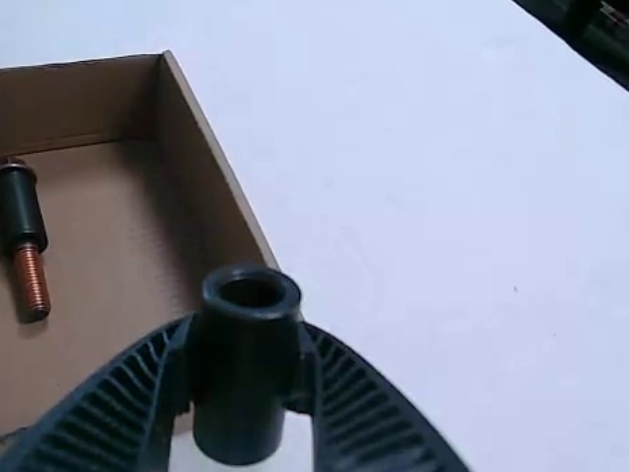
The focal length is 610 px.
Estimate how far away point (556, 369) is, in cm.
25.6
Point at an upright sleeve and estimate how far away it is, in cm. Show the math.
Position in the image: (248, 378)
Endpoints: (246, 267), (246, 464)
Apparent size = 464 - 267 = 197 px
Actual size ≈ 4.1 cm
Distance from the camera = focal length * actual size / apparent size = 610 * 4.1 / 197 = 12.7 cm
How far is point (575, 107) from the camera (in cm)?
37.9
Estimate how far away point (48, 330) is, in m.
0.231
